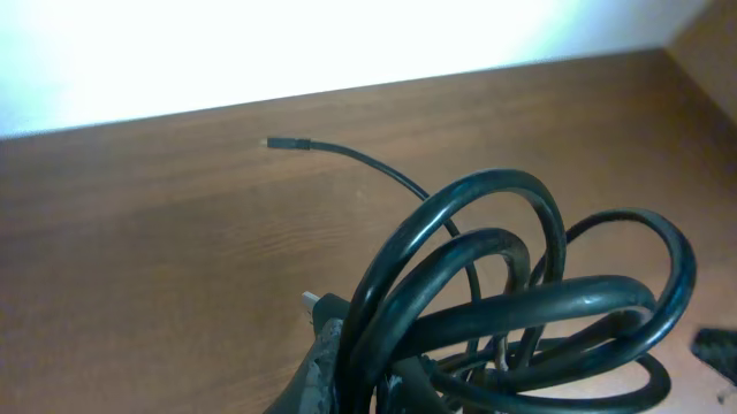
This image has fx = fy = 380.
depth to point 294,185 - 0.509m
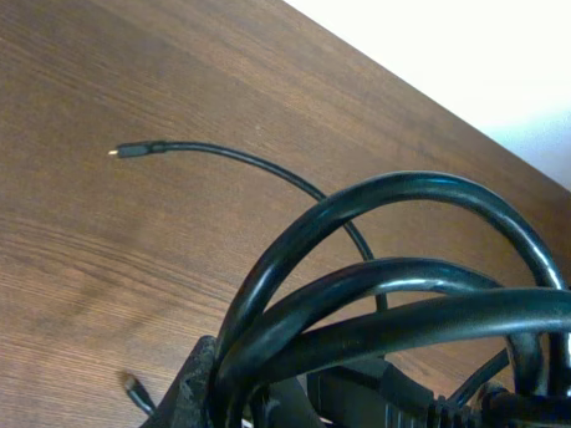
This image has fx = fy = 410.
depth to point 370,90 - 0.606m
